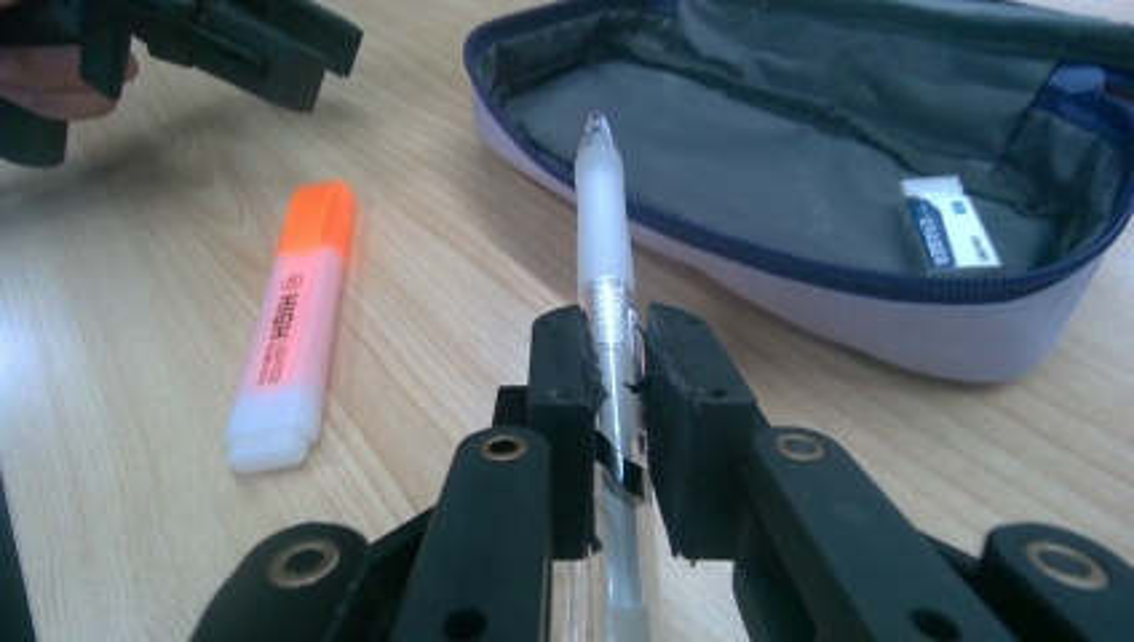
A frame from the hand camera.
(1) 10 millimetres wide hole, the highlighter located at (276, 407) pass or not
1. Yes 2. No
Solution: 2.
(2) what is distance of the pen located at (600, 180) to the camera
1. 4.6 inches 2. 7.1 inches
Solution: 1.
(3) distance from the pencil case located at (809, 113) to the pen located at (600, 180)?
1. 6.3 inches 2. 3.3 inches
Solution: 1.
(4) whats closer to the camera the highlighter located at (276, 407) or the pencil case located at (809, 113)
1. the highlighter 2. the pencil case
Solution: 1.
